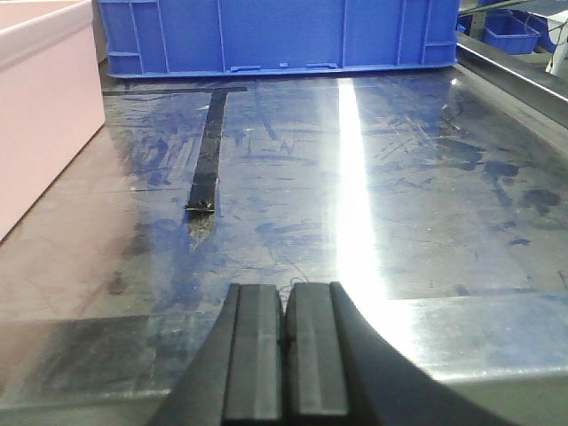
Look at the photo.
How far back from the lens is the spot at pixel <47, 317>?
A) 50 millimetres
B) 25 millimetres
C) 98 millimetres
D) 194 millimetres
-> D)
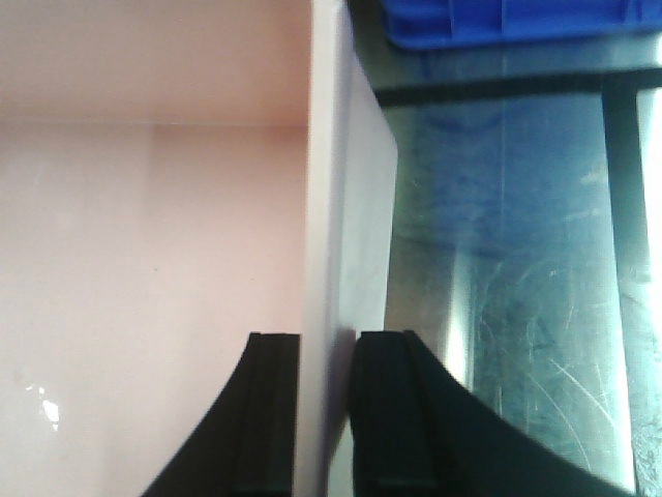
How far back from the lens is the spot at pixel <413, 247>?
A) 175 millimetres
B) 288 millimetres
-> B)
